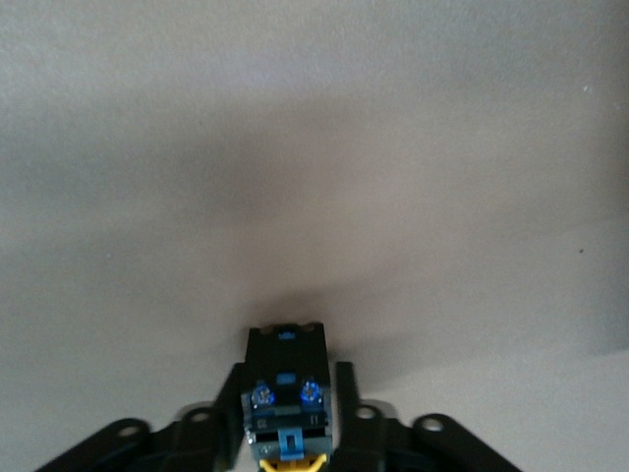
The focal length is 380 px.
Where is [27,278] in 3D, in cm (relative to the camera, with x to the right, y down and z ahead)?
(-10.4, 1.4, 13.5)

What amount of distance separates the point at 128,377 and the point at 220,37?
0.135 m

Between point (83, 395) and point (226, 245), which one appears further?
point (83, 395)

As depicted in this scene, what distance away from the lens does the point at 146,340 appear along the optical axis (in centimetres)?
15.0

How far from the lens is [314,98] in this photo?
115 millimetres

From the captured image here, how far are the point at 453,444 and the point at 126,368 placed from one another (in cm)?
12.8

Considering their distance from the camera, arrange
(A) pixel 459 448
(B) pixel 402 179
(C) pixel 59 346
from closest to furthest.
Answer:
1. (A) pixel 459 448
2. (B) pixel 402 179
3. (C) pixel 59 346

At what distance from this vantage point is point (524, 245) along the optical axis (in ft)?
0.466

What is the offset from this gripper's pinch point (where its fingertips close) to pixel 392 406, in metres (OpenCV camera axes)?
(0.044, 0.012, 0.006)

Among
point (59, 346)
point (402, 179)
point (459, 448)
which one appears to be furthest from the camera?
point (59, 346)

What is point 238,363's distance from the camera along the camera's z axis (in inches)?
6.16

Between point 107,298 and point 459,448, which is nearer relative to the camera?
point 459,448

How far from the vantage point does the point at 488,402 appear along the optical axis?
17.9cm

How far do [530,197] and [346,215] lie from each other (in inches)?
2.57

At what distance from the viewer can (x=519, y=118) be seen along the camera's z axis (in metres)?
0.121

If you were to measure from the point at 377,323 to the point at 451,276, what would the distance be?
1.35 inches

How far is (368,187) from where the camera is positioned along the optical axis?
12.8 centimetres

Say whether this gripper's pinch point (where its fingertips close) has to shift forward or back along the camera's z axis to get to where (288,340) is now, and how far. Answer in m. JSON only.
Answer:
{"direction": "back", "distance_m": 0.023}

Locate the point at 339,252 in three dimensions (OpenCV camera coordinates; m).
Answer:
(0.008, 0.004, 0.138)

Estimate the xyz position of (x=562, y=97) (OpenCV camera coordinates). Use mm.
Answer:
(77, -45, 119)

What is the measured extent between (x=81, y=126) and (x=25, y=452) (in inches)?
6.19

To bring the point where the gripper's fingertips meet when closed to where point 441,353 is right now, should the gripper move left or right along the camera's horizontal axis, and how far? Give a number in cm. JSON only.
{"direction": "right", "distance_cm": 6.4}

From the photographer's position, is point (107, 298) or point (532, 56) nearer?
point (532, 56)

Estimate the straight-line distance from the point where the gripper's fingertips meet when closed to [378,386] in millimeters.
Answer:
38

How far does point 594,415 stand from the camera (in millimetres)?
187

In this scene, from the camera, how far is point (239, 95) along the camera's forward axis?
113 mm

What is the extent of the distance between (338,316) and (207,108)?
3.50 inches
